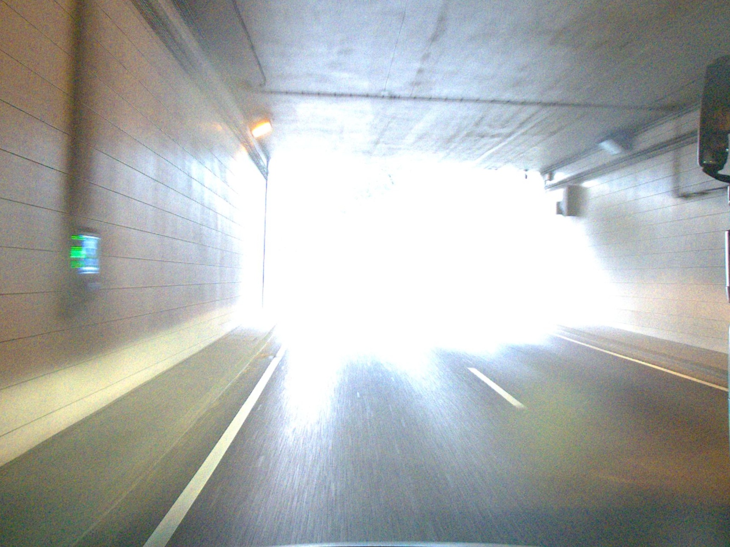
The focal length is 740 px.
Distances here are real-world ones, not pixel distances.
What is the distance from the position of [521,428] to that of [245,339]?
775cm

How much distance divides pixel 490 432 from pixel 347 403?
207 centimetres

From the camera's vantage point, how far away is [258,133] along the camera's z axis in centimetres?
1726

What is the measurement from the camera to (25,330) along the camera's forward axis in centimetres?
511

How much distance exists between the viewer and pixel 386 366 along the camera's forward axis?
11.6 metres

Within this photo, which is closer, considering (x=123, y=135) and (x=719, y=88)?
(x=719, y=88)

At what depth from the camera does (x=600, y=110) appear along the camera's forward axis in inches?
589

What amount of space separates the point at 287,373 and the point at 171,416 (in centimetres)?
395

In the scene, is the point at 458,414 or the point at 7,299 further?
the point at 458,414

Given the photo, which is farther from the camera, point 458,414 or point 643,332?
point 643,332

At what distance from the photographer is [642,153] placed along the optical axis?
638 inches

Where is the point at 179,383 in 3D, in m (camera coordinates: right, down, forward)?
(-2.20, 1.24, 8.79)

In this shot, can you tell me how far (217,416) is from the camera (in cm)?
773

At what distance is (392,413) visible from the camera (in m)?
7.79

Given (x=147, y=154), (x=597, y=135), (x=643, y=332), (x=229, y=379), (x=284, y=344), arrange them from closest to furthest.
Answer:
(x=147, y=154) → (x=229, y=379) → (x=284, y=344) → (x=643, y=332) → (x=597, y=135)

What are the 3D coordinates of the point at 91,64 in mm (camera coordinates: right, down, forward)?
(-2336, -1705, 6294)

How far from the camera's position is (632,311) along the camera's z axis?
55.2 feet

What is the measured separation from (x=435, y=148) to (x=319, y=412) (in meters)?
13.4

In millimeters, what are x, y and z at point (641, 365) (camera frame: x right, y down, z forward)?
(4559, 1443, 12110)

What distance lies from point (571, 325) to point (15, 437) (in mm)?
14996

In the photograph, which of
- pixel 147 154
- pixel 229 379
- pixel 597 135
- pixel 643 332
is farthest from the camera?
pixel 597 135

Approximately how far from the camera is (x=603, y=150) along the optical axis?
1794 cm

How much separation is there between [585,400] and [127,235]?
5503 millimetres
